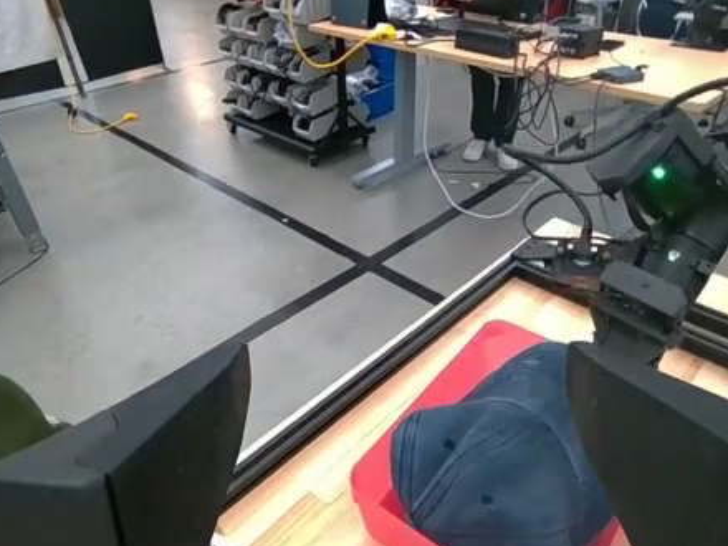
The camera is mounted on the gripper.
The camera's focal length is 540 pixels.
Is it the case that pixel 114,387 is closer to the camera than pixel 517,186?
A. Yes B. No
A.
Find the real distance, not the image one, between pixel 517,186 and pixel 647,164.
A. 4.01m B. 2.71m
B.
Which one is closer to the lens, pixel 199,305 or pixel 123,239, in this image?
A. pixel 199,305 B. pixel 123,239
A.
